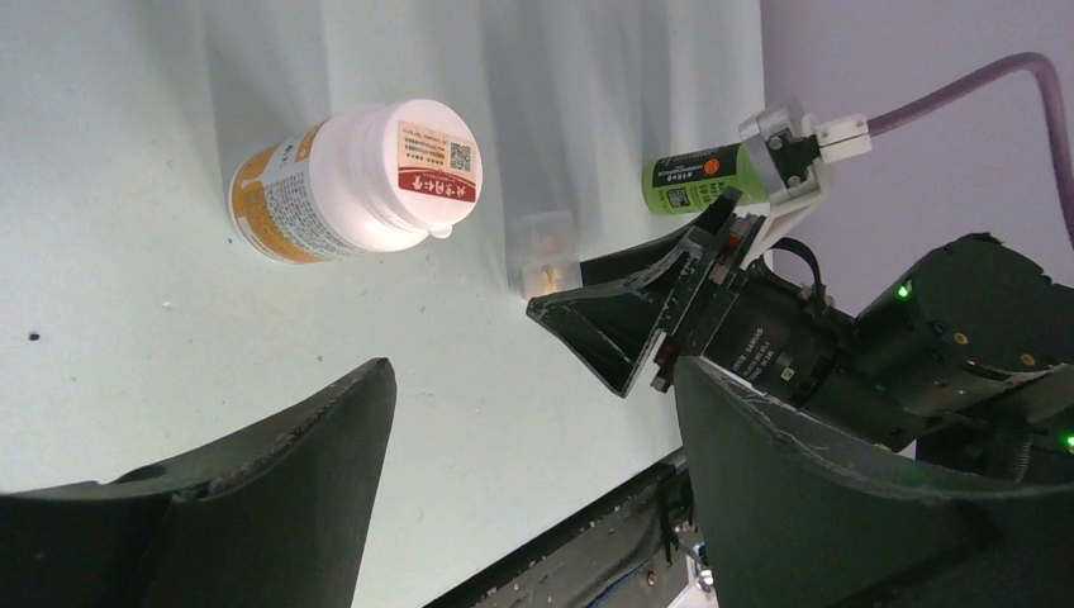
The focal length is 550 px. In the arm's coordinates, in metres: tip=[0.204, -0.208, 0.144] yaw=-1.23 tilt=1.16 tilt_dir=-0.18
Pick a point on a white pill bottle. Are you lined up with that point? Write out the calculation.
White pill bottle: at (367, 184)
Going straight down, the gripper lands at: (300, 358)
Offset right in the image ≈ -0.026 m (measured parallel to the ground, though from here the point appears right of the landing spot)
Offset up in the image ≈ 0.055 m
Image right, in the arm's axes = (cos(yaw), sin(yaw)) = (cos(-1.23), sin(-1.23)) = (0.334, -0.942)
Image up, in the arm's axes = (-sin(yaw), cos(yaw)) = (0.942, 0.334)
Move = offset right · image right + offset up · image up = -0.026 · (0.334, -0.942) + 0.055 · (0.942, 0.334) = (0.043, 0.043) m
Goal = tip + move = (0.204, -0.208) + (0.043, 0.043) = (0.247, -0.165) m
Length of the move = √(0.043² + 0.043²) = 0.061 m
Lined up (within 0.02 m)? 0.061 ≥ 0.02, so no
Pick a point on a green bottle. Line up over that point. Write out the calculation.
Green bottle: at (688, 177)
Going straight down, the gripper lands at: (300, 358)
Offset right in the image ≈ 0.291 m
Offset up in the image ≈ 0.136 m
Image right, in the arm's axes = (cos(yaw), sin(yaw)) = (cos(-1.23), sin(-1.23)) = (0.334, -0.942)
Image up, in the arm's axes = (-sin(yaw), cos(yaw)) = (0.942, 0.334)
Move = offset right · image right + offset up · image up = 0.291 · (0.334, -0.942) + 0.136 · (0.942, 0.334) = (0.225, -0.229) m
Goal = tip + move = (0.204, -0.208) + (0.225, -0.229) = (0.429, -0.437) m
Length of the move = √(0.225² + (-0.229)²) = 0.321 m
Lined up to begin with (within 0.02 m)? 0.321 ≥ 0.02, so no
